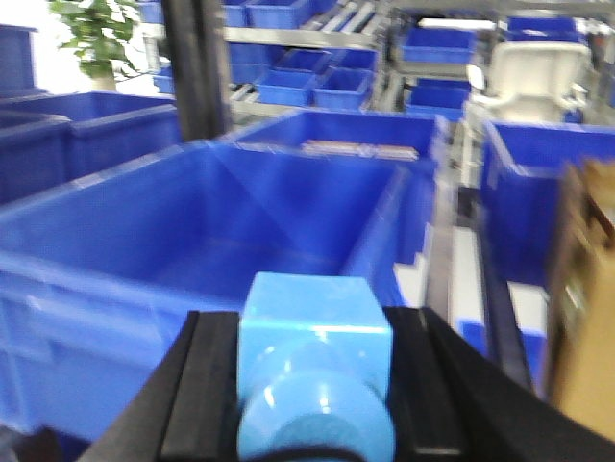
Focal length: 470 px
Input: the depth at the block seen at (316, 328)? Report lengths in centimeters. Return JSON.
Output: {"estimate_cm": 9.5}
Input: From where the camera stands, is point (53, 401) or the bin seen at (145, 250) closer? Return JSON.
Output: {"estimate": "point (53, 401)"}
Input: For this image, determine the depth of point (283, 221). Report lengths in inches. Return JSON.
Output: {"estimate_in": 28.5}
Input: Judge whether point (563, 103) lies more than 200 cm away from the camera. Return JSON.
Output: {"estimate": true}
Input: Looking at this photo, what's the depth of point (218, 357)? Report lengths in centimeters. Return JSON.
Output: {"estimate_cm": 9.2}
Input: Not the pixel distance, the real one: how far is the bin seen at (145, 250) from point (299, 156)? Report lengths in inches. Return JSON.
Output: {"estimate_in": 9.6}
